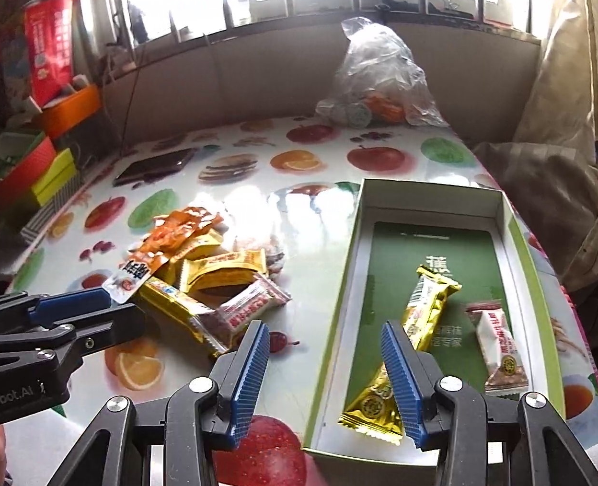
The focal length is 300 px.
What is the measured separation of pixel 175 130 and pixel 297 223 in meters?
0.534

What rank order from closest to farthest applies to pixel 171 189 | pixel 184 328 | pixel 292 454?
pixel 292 454 → pixel 184 328 → pixel 171 189

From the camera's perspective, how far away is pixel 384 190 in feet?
0.921

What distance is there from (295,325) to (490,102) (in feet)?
2.169

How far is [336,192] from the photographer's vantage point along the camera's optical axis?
0.341 metres

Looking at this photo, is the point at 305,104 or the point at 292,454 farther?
the point at 305,104

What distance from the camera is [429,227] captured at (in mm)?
266

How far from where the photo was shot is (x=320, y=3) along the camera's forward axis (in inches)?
19.07

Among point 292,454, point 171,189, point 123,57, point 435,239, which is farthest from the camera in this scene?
point 123,57

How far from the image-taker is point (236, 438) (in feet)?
0.215

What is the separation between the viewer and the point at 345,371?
0.591 ft

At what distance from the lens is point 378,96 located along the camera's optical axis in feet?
1.467

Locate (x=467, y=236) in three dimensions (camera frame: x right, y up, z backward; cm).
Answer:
(16.0, 0.7, -24.9)

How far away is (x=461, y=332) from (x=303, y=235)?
17.2 centimetres

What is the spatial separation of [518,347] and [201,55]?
0.744 metres

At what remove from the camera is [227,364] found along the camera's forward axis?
0.090m

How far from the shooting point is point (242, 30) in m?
0.516

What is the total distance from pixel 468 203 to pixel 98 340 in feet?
1.035

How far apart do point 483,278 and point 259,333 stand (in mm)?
197

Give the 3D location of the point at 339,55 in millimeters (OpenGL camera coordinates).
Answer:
(77, 393, -523)

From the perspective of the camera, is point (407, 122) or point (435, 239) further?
point (407, 122)

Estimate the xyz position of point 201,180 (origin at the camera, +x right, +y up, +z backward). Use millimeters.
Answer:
(-147, 94, -420)

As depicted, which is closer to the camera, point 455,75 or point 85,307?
point 85,307
